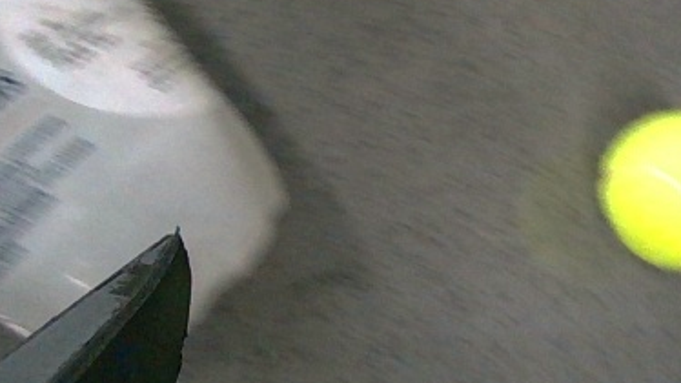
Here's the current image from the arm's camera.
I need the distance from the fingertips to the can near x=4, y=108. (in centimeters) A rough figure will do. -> approx. 13 cm
